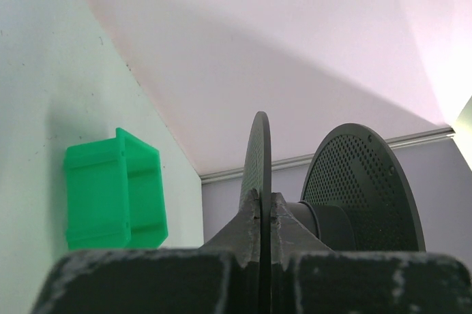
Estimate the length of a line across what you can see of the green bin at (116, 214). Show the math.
Actual size ≈ 12.8 cm
Edges: (67, 189), (162, 187)
Size in the image = √((162 − 67)² + (189 − 187)²) = 95 px
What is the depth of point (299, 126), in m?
0.91
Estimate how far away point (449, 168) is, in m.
0.99
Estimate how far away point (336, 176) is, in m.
0.21
